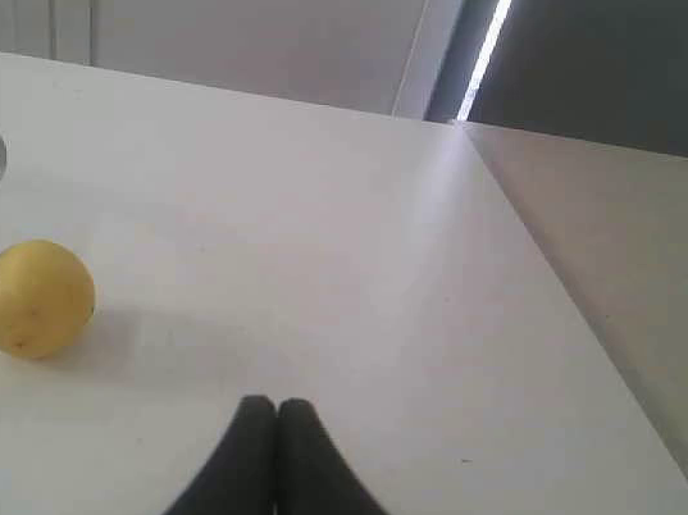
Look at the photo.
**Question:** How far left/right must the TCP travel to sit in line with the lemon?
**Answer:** 116 mm left, approximately.

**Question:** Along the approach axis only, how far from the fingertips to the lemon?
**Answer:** Around 189 mm forward.

